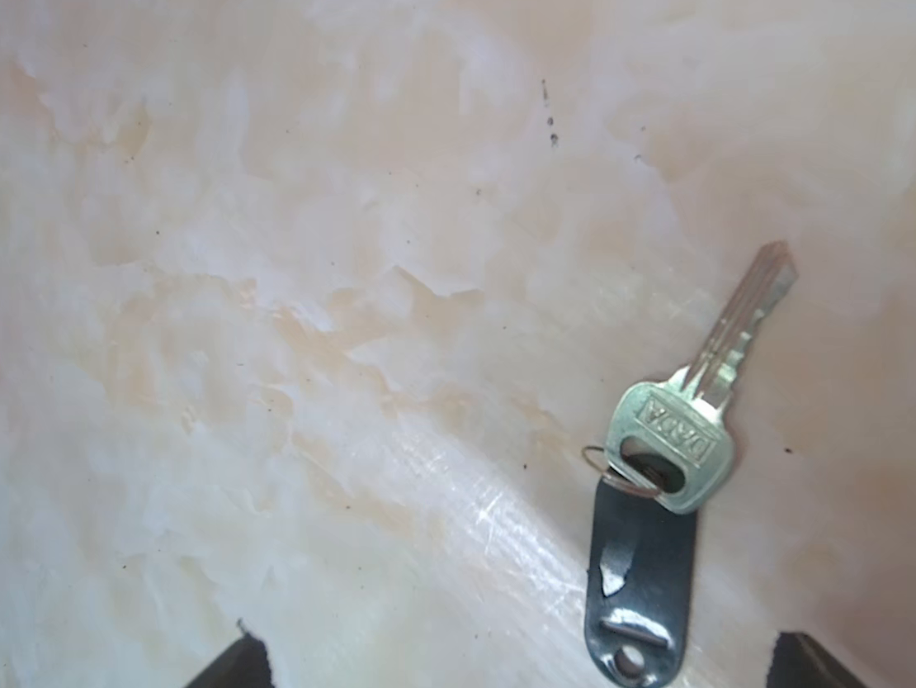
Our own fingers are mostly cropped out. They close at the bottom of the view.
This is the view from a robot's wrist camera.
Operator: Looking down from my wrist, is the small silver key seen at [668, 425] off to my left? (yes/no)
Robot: No.
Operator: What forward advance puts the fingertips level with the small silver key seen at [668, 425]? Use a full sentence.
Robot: The fingertips would draw level with the small silver key seen at [668, 425] after a forward move of 0.038 m.
